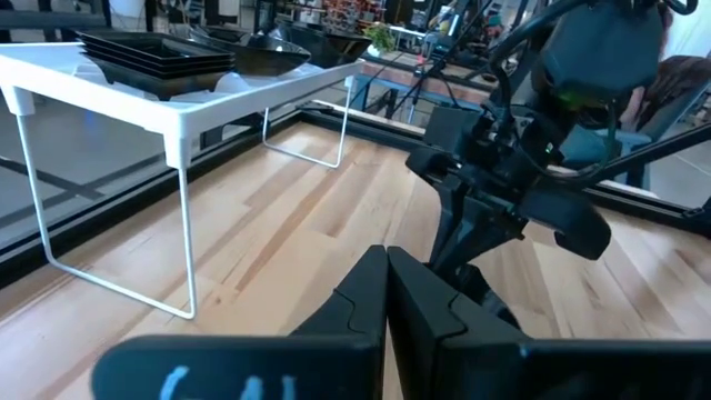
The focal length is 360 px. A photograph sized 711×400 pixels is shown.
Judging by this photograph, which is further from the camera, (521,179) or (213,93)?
(521,179)

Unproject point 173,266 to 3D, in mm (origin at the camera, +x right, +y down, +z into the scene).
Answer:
(-154, 52, 299)

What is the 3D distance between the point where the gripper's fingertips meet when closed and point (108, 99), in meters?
0.17

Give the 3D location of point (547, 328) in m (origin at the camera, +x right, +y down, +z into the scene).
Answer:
(0.173, 0.114, 0.327)

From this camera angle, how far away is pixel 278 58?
0.29 metres

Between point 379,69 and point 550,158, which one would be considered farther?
point 379,69

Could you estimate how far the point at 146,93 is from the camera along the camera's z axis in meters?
0.20

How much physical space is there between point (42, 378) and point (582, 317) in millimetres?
426

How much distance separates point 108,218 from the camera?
31.9 centimetres

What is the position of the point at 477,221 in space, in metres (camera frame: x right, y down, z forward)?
(0.093, 0.014, 0.282)

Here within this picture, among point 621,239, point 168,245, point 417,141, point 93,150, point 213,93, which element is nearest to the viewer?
point 213,93

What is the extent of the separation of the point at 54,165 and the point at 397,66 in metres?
2.08

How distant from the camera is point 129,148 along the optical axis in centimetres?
248.7

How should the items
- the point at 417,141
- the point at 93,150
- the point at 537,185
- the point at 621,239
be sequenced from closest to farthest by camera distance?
the point at 537,185 < the point at 621,239 < the point at 417,141 < the point at 93,150

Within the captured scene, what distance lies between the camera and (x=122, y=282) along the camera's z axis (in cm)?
27.2

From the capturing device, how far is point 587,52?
0.23 meters

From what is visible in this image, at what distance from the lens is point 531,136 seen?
0.914 ft

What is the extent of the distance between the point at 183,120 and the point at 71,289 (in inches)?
6.98

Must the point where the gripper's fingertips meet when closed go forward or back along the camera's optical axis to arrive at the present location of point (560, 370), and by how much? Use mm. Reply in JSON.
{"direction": "back", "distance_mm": 74}

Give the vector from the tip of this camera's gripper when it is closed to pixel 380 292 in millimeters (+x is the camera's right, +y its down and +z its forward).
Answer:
(-5, -1, -35)

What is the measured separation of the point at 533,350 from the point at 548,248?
477mm

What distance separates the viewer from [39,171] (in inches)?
79.51

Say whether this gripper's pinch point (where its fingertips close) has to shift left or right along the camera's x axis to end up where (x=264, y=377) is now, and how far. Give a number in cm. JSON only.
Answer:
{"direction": "left", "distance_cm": 1.9}

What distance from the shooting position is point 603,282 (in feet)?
1.35

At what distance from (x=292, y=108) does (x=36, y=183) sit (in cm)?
48.2

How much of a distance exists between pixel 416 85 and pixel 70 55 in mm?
1366

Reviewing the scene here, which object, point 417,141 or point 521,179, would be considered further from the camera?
point 417,141
